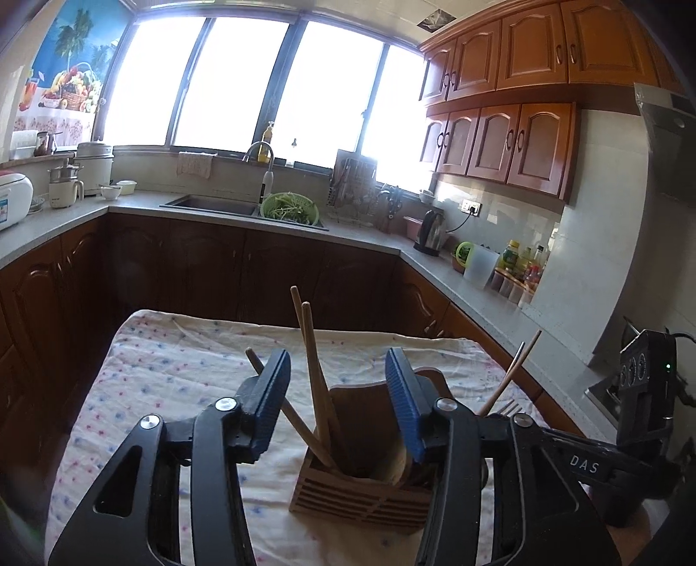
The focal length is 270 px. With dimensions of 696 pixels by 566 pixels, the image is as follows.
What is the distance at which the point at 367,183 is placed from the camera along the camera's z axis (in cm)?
146.7

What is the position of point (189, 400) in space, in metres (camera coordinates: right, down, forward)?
(-0.194, 0.153, 0.297)

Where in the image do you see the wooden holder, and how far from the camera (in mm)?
[361, 487], 159 mm

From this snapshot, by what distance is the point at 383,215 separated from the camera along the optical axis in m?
1.571

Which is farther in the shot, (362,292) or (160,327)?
(362,292)

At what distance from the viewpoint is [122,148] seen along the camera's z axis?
4.042 feet

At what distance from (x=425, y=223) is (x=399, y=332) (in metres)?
0.570

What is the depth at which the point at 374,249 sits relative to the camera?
1.232 meters

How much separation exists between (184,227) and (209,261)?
194 millimetres

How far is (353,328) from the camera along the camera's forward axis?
1.392 m

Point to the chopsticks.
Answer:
[315,374]

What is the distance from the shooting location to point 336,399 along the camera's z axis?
208mm

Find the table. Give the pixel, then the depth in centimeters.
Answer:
(174,370), 33.4 centimeters

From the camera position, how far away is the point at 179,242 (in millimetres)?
1027

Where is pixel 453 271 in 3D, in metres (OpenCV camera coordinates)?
(0.536, -0.064, 1.131)

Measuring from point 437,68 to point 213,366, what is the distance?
194.8 centimetres

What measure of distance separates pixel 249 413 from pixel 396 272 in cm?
123.6

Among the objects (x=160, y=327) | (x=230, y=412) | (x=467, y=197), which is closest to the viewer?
(x=230, y=412)

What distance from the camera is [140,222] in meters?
0.938

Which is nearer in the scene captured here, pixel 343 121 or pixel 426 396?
pixel 426 396
